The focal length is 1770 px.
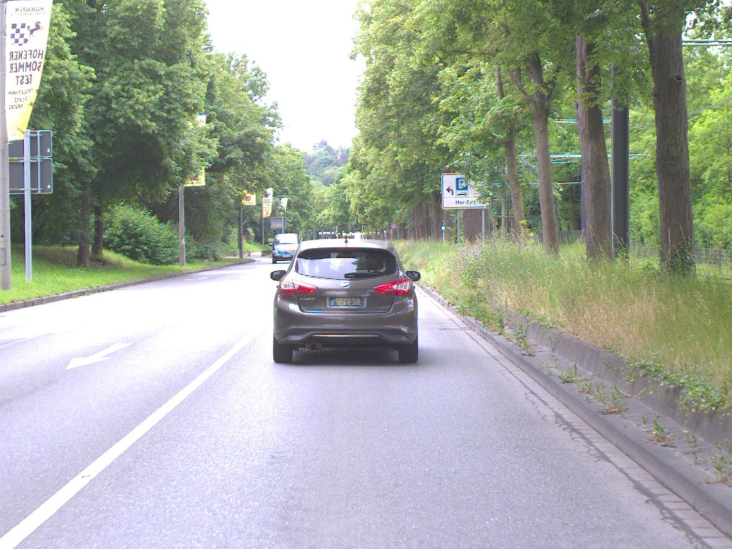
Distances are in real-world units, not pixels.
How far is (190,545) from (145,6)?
6069cm

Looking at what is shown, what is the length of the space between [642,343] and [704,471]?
5.80 metres

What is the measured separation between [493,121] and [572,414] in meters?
36.2

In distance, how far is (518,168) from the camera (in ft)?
184

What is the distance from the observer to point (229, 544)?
8.97 meters

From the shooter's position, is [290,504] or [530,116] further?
[530,116]

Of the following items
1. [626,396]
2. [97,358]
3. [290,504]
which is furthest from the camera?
[97,358]

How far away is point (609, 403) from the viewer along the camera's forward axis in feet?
49.5

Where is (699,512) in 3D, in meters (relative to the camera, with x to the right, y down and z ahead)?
(1.91, 1.35, 10.15)

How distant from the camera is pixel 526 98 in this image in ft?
159

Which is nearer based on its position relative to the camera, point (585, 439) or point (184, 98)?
point (585, 439)

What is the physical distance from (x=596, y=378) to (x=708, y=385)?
4.50 m

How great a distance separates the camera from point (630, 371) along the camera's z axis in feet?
52.8

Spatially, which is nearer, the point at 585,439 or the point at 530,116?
the point at 585,439

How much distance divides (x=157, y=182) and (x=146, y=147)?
632 centimetres

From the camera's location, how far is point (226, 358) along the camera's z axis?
22649mm

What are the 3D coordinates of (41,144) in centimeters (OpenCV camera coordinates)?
(-942, -375, 5150)

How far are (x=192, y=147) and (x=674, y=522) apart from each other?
6127cm

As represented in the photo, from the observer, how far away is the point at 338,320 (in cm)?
2031

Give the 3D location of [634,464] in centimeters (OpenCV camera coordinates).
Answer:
(184, 130, 1216)

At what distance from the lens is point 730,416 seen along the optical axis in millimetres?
11414

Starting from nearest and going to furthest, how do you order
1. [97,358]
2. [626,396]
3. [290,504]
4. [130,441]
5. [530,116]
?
[290,504], [130,441], [626,396], [97,358], [530,116]

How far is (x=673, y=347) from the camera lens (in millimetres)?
13964
